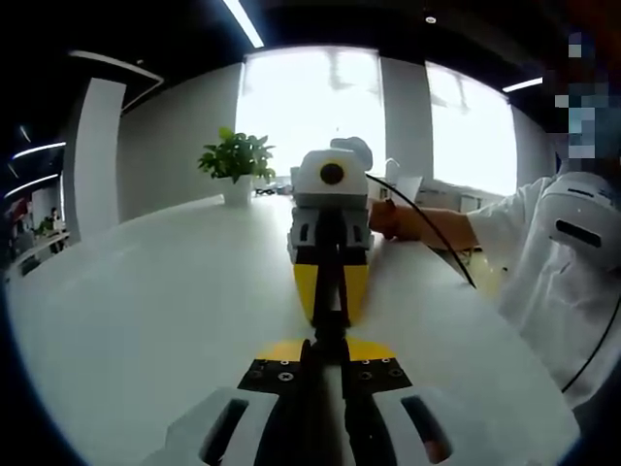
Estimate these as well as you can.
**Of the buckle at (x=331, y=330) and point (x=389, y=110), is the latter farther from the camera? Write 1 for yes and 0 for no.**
1

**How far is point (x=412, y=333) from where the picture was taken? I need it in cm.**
Roughly 14 cm.

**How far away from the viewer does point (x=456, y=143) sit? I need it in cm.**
Roughly 199 cm.

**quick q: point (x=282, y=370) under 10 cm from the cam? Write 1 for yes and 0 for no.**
1

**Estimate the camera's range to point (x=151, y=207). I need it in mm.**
Roughly 2260 mm.

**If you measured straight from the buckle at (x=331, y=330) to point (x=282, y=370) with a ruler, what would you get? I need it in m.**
Roughly 0.07 m.

